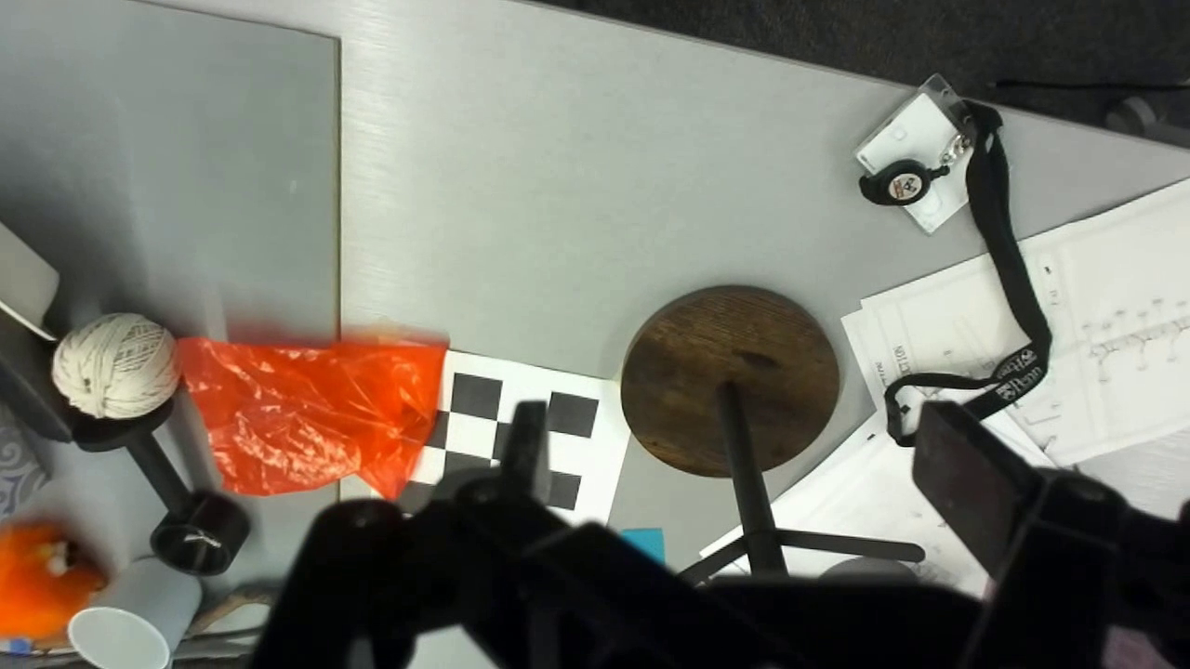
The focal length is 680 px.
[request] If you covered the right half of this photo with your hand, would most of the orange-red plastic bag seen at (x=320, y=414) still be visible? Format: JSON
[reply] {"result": "yes"}
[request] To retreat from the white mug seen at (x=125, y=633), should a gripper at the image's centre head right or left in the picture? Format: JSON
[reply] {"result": "right"}
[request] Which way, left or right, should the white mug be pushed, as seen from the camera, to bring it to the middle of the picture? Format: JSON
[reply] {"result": "right"}
